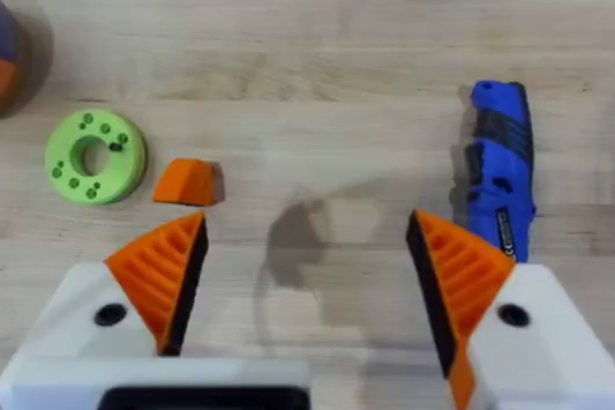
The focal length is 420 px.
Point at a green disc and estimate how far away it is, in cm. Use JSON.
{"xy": [92, 126], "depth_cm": 38.5}
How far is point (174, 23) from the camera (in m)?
0.406
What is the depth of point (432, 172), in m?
0.385
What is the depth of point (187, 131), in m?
0.400
